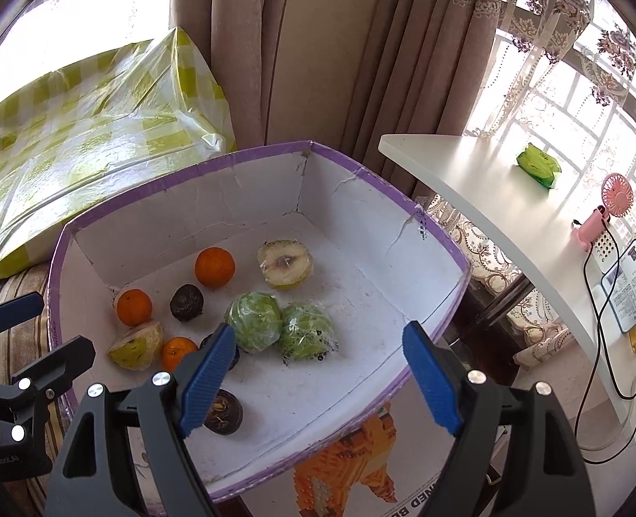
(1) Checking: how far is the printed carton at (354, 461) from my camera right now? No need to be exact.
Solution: 18 cm
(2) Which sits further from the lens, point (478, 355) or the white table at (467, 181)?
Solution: Point (478, 355)
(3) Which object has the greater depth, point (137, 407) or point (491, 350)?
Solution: Point (491, 350)
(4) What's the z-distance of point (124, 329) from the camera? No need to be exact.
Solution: 21 cm
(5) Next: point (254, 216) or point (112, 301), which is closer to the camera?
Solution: Point (112, 301)
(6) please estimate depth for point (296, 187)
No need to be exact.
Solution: 34 cm
